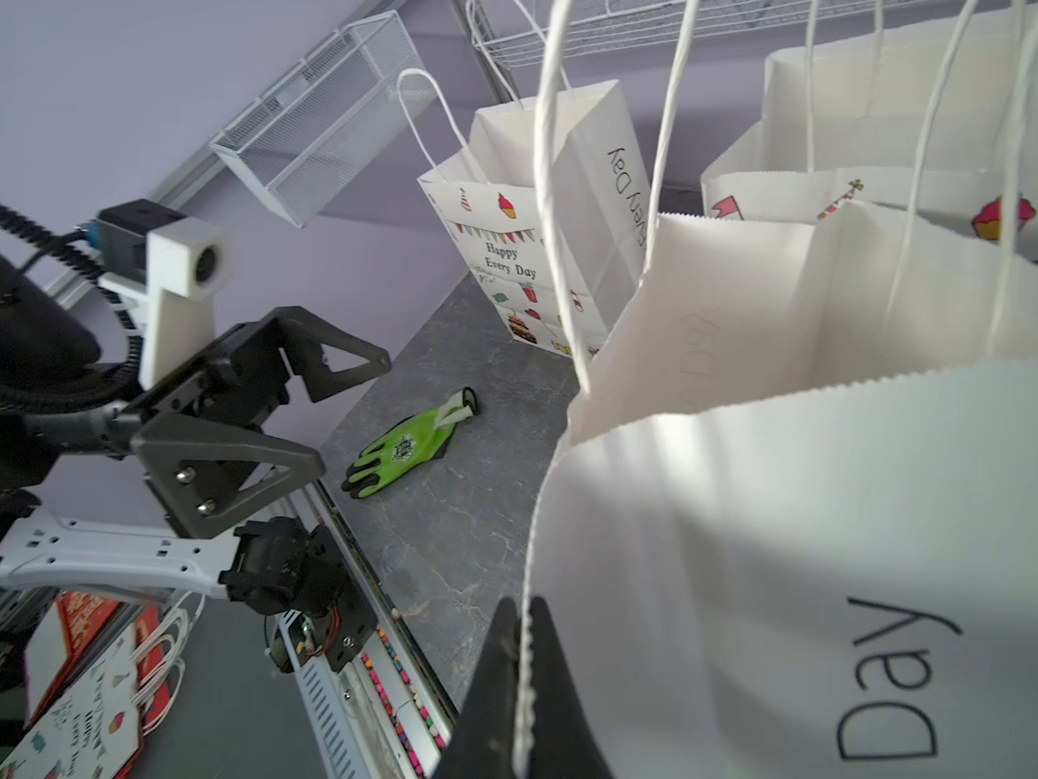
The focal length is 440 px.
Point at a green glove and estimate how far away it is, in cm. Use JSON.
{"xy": [416, 442], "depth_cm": 64.6}
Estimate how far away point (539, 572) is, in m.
0.10
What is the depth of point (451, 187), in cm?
46.9
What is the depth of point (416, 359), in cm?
78.3
